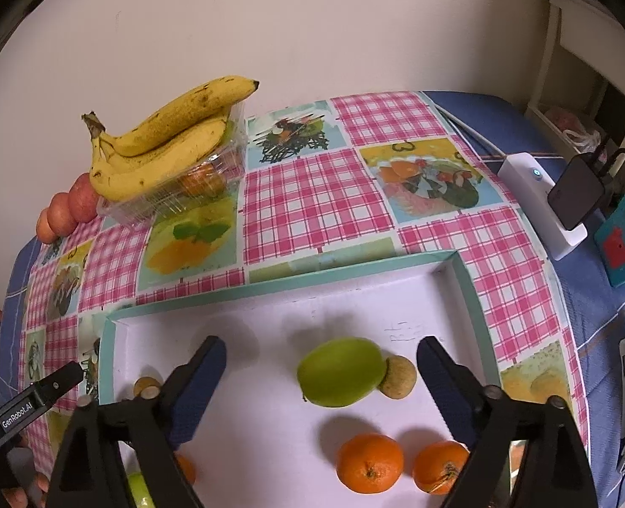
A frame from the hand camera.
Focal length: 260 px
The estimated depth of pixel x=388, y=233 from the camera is 19 centimeters.
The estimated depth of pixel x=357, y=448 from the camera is 11 centimeters.
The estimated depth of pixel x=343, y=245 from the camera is 19 centimeters.
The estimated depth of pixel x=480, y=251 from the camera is 17 centimeters.
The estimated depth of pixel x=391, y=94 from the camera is 30 centimeters.
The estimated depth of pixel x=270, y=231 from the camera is 21 centimeters.
